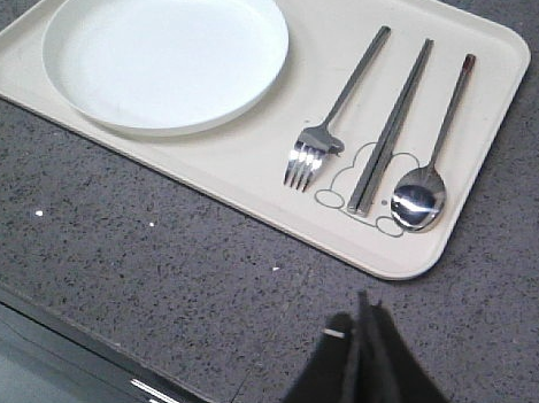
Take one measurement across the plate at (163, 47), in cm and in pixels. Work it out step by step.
Real size ≈ 18.4 cm
Edge pixels: (43, 48), (286, 48)
Size in the image = 286 − 43 = 243 px
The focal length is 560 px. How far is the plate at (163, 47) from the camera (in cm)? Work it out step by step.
Depth = focal length × real size ÷ size in the image = 560 × 18.4 ÷ 243 = 42.4 cm
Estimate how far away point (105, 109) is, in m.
0.417
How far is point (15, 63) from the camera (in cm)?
43.9
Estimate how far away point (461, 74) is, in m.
0.465
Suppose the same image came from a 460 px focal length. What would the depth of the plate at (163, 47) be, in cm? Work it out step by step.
Depth = focal length × real size ÷ size in the image = 460 × 18.4 ÷ 243 = 34.8 cm
